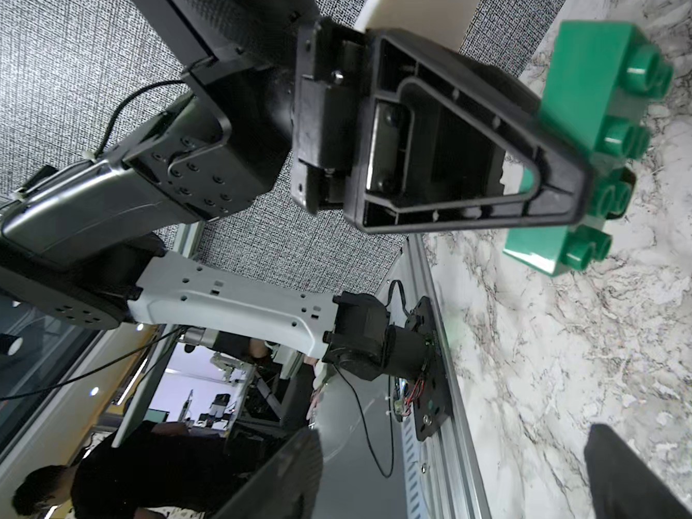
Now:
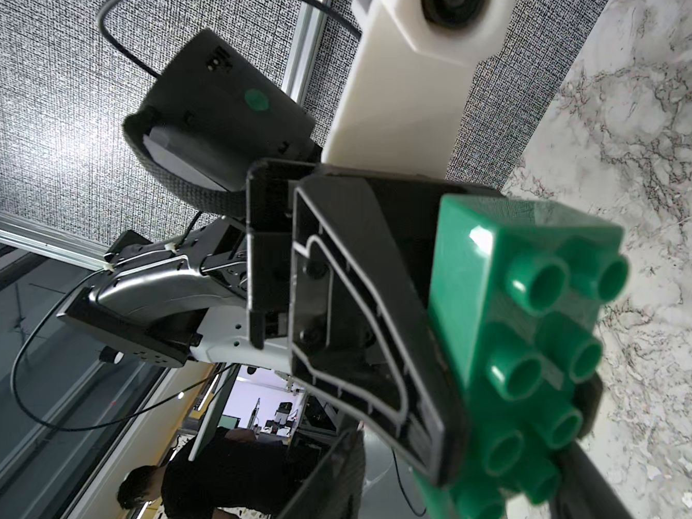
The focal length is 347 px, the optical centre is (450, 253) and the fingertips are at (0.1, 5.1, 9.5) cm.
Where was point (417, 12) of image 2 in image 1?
out of view
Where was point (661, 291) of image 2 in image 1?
[635, 236]
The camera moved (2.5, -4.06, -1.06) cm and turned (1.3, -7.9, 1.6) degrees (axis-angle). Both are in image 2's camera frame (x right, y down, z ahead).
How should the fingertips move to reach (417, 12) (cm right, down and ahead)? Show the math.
In image 1: out of view, so can't triangulate
Depth by eye ≈ 8.6 cm
Right of the camera ≈ -0.8 cm
Down from the camera ≈ -5.6 cm
From the fingertips = (right, down, depth) - fingertips = (-0.8, -5.6, 8.6) - (0.1, 5.1, 9.5) = (-0.9, -10.7, -0.9) cm
Would the fingertips close on that exact spot? no
